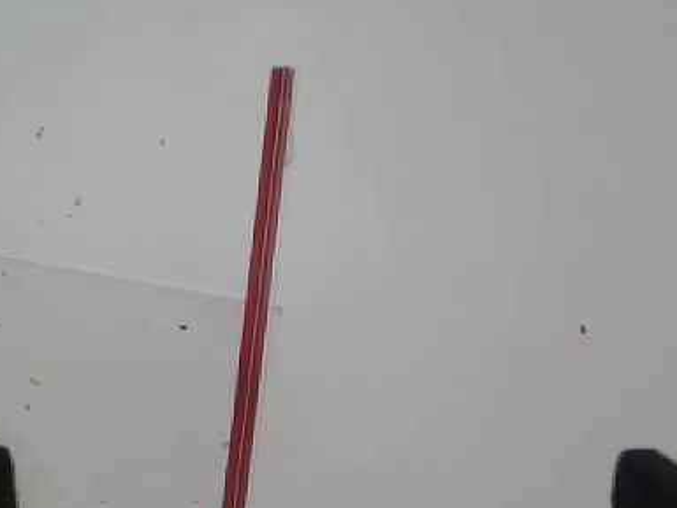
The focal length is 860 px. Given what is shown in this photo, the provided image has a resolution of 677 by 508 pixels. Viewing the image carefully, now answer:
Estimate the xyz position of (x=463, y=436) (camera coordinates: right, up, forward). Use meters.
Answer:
(0.057, -0.084, 0.395)

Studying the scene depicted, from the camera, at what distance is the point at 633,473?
11.0 cm

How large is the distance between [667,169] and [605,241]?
4.6cm

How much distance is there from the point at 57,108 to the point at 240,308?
0.12m

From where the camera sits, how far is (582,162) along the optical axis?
410mm

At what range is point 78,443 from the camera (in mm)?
372

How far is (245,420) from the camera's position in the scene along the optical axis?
0.38 metres

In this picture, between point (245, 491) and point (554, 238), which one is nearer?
point (245, 491)

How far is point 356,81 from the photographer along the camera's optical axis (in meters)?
0.40

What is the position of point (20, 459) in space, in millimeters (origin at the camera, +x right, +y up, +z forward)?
(-138, -89, 368)

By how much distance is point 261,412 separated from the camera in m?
0.38

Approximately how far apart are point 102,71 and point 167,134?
0.129ft

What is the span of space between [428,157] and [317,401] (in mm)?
124

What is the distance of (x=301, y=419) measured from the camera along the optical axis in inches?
15.19

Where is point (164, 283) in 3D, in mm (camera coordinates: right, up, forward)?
(-78, -13, 381)

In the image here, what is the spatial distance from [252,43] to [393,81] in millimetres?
67

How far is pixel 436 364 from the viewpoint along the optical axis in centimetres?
39.6

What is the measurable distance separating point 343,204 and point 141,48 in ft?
0.38

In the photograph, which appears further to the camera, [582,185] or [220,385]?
[582,185]

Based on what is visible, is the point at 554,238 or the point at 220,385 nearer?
the point at 220,385

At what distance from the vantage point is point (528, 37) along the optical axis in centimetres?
40.9
